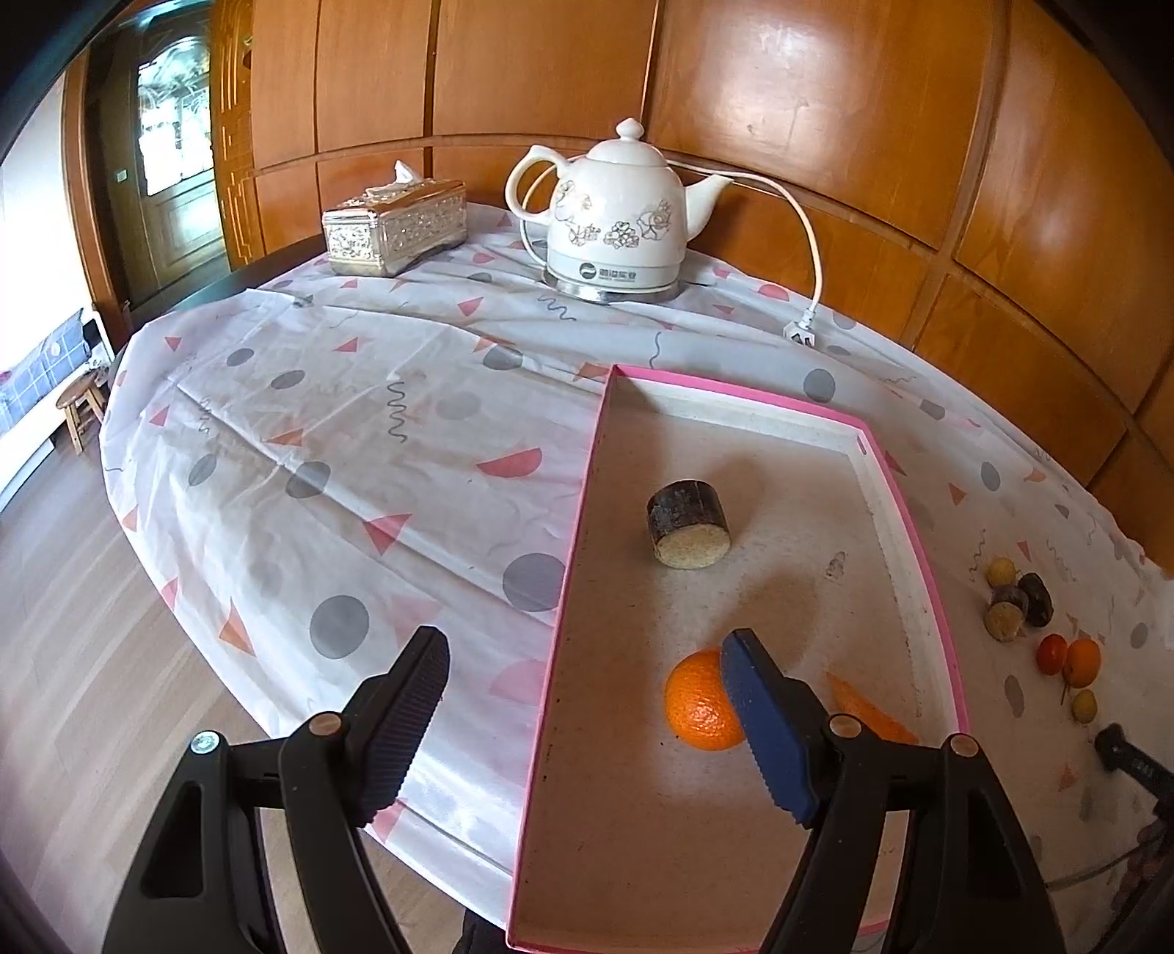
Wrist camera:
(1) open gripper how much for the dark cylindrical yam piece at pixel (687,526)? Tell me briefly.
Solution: Looks like 0.034 metres.
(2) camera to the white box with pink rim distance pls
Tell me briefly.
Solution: Around 0.129 metres.
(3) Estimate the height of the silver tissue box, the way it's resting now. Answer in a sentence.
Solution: I'd say 0.095 metres.
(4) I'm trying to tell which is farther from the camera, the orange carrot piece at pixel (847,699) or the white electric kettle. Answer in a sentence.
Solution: The white electric kettle is deeper.
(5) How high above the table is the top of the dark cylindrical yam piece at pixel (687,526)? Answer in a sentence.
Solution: Its top is 0.035 metres up.
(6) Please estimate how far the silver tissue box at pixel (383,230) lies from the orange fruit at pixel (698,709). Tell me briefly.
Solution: approx 0.540 metres
